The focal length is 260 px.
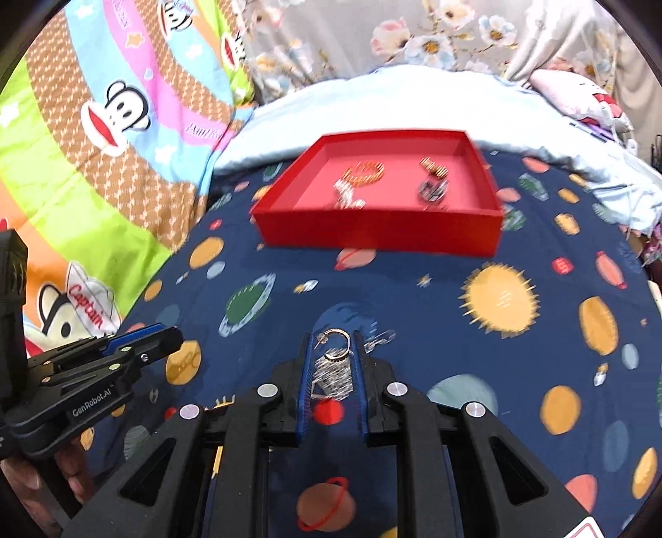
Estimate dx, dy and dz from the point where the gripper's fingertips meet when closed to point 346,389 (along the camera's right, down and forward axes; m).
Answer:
(0.009, 0.039, 0.035)

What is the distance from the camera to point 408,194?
0.299m

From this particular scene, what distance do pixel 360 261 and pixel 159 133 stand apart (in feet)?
2.016

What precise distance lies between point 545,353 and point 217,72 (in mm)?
1039

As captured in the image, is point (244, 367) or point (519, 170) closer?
point (244, 367)

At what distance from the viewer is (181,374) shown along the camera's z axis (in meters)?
0.196

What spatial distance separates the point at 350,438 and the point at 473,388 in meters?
0.087

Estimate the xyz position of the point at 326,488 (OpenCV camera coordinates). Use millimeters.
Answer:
(-4, 130, 120)

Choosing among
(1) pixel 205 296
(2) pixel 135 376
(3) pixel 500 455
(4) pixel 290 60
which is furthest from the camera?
(4) pixel 290 60

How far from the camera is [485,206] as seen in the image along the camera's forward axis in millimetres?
225

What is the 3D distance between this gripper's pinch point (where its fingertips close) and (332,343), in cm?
6.3

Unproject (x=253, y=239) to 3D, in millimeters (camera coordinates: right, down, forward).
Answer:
(-98, -49, 307)

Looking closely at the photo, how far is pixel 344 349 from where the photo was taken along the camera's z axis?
18.5 centimetres

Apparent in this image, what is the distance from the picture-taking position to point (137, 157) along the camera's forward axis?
389 mm

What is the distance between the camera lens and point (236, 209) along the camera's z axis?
15.02 inches

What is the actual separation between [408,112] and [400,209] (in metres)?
0.410

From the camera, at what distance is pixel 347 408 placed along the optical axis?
15.5cm

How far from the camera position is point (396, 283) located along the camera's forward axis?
0.214 metres

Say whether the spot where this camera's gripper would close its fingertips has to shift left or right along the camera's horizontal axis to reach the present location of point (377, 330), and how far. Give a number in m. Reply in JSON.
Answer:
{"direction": "right", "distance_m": 0.033}

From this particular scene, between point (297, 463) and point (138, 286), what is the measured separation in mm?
388

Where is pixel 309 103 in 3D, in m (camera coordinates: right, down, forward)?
(-0.077, -0.590, 0.717)

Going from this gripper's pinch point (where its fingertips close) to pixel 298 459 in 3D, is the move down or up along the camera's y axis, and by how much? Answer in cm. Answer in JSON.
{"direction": "down", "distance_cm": 8.1}

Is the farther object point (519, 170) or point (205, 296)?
point (519, 170)

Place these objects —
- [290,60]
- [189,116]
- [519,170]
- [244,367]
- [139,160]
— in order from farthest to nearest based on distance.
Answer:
[290,60], [189,116], [139,160], [519,170], [244,367]

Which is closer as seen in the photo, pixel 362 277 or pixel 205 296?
pixel 362 277

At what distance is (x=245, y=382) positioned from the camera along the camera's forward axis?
0.598 ft

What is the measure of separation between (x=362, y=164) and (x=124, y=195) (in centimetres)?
45.0
